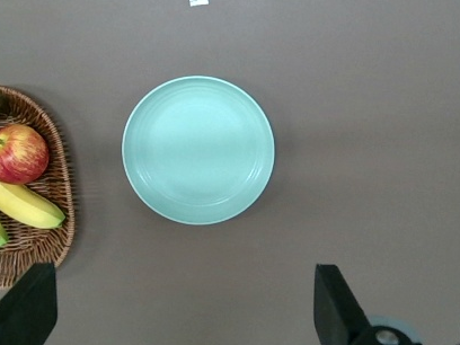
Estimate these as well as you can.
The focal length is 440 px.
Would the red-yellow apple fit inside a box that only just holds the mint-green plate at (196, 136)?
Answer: yes
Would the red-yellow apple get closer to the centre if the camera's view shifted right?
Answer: no
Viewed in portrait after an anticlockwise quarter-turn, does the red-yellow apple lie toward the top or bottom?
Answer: bottom
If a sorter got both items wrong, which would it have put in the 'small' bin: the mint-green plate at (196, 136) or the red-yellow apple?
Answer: the mint-green plate
